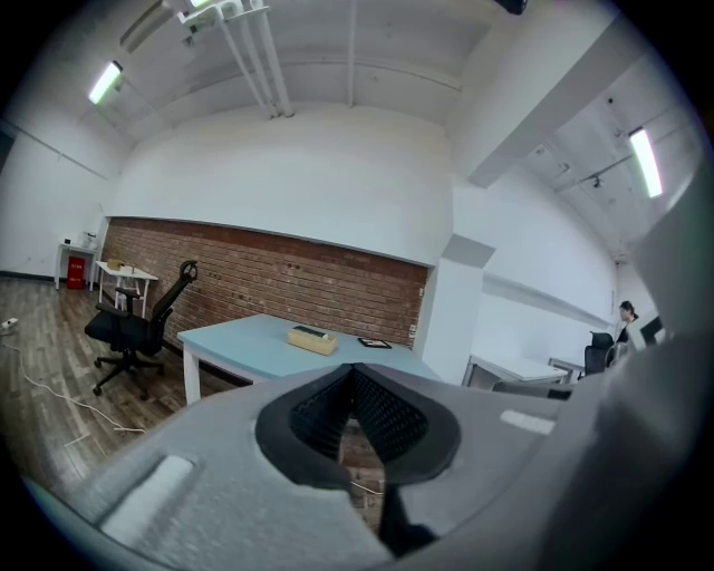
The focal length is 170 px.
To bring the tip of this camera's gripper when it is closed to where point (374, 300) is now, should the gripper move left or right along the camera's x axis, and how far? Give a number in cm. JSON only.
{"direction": "right", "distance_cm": 14.8}

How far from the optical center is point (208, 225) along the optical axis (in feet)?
4.389

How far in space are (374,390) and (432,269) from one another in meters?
1.397

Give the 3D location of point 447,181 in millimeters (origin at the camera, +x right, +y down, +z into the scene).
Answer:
(870, -963, 1326)

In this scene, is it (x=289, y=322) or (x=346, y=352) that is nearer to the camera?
(x=346, y=352)

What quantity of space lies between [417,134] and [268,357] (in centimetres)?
223.3

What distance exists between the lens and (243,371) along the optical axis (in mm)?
502

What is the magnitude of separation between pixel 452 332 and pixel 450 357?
19.9cm

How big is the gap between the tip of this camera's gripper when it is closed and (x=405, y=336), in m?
1.371

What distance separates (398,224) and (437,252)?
15.18 inches

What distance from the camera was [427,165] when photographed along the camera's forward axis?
1.326 metres

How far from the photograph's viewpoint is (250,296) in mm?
1318

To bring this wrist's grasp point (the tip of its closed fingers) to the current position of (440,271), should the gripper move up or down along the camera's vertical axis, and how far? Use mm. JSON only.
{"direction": "up", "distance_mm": 145}

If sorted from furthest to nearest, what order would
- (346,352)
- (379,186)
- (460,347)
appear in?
(379,186) → (460,347) → (346,352)

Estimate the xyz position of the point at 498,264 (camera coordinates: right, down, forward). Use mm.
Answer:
(1320, -173, 1282)

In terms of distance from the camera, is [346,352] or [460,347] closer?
[346,352]

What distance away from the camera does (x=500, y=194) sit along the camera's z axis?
1145mm

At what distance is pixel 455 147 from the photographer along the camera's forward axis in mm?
1262

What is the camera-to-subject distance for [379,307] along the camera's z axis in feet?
4.468

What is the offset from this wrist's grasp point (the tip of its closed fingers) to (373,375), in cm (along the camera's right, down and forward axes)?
(0.3, 0.0, -1.9)

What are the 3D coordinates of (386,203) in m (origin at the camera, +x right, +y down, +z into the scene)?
(0.254, -0.650, 1.279)

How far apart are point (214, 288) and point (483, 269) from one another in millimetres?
2444

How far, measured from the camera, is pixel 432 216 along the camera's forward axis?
1292 millimetres

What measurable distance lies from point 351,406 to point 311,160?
1.713m

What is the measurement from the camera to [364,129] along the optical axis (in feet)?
4.341

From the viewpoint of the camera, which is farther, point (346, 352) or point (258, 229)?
point (258, 229)

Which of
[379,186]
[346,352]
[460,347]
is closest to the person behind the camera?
[346,352]
